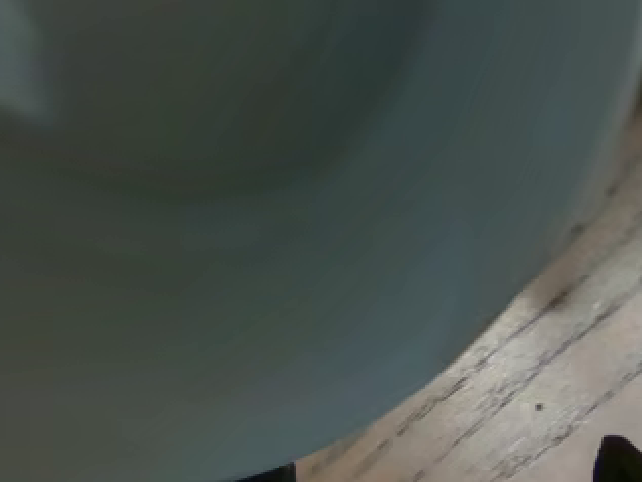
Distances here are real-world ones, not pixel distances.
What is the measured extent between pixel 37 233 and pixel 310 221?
44 millimetres

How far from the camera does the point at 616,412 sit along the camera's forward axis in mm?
117

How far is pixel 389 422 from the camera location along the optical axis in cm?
12.6

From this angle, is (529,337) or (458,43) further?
(529,337)

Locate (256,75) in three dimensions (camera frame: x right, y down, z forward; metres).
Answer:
(-0.009, -0.025, 0.103)

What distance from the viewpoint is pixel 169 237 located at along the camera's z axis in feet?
0.376

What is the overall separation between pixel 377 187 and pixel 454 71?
0.068 feet

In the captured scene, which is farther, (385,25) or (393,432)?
(393,432)

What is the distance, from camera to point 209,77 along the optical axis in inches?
4.13

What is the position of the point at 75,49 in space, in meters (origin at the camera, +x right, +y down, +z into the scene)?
(-0.036, -0.029, 0.106)

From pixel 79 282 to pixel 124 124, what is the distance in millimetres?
26

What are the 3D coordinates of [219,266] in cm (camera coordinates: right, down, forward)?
(-1.6, 0.4, 11.2)

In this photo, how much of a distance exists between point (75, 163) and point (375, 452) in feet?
0.245

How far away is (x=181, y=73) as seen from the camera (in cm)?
10.5

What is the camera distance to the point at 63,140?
11.3 cm

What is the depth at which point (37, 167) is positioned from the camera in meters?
0.115

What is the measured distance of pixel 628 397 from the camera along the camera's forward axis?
4.55 inches

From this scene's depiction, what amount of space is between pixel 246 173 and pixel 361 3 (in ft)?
0.107

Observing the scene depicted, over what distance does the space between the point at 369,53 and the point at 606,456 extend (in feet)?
0.219

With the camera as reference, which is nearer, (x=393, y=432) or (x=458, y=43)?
(x=458, y=43)

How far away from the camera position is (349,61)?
10.0 centimetres
